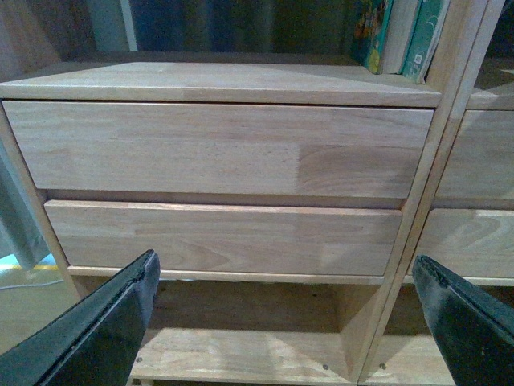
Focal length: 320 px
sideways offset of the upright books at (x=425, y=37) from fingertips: Right by 20.7 centimeters
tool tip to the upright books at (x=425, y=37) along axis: 37.2 centimeters
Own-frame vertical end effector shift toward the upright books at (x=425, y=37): Up
